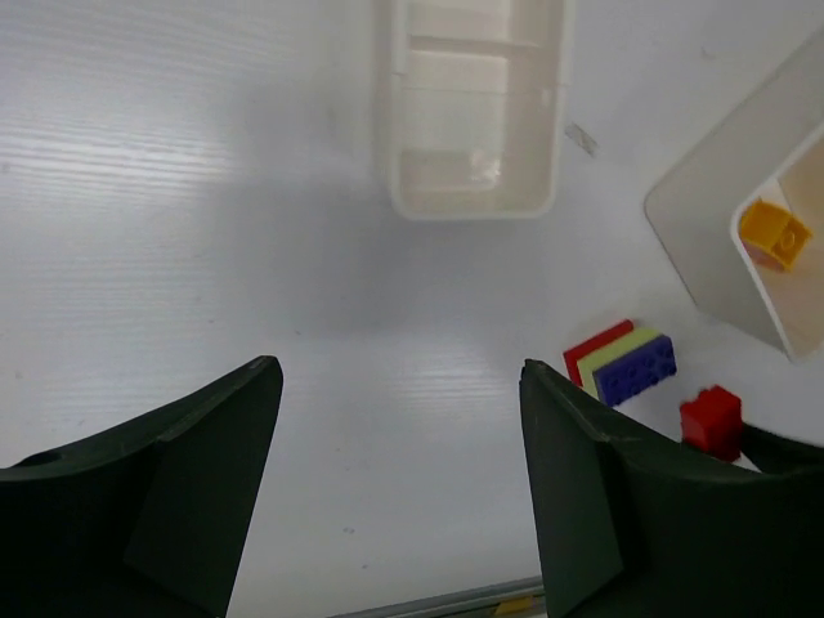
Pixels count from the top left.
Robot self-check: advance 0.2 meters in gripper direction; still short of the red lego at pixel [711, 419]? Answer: no
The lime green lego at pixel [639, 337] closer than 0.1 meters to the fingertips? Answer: no
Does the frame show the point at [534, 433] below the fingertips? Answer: yes
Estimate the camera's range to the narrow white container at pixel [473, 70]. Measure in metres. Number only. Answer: 0.313
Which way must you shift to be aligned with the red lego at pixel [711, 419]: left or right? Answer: right
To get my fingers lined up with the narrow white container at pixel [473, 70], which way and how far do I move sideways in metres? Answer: right by 0.042
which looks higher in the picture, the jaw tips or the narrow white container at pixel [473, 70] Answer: the narrow white container at pixel [473, 70]
